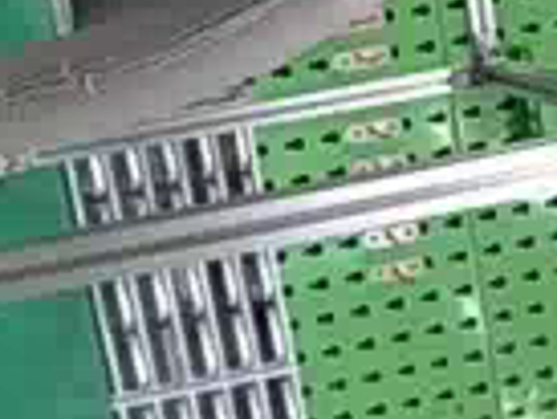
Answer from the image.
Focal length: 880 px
Operator: Say the depth of point 213,311. (in m) Roughly is fine. Just the number.
Robot: 1.1
Operator: Based on this photo, what's the distance between point 428,355 and point 136,335? (in m) Roughly is fine. Just the number.
Robot: 0.4
Operator: depth of point 136,335
(in m) Roughly is fine. Just the number.
Robot: 1.1
Operator: What's the camera's distance to point 469,339? (in m) Roughly is fine. Just the number.
Robot: 1.3
Operator: Compute the norm of the vector from point 514,2 to point 388,331. (in m) Roughly is fine. Just the number.
Robot: 0.5
Operator: Let me know whether point 388,331 is farther from the camera than 0.6 m.
Robot: yes
Operator: is the camera less than 0.81 m away from point 514,2
Robot: no
Operator: What's the range from the camera to point 392,282? (in m) Roughly is fine. Just the number.
Robot: 1.3
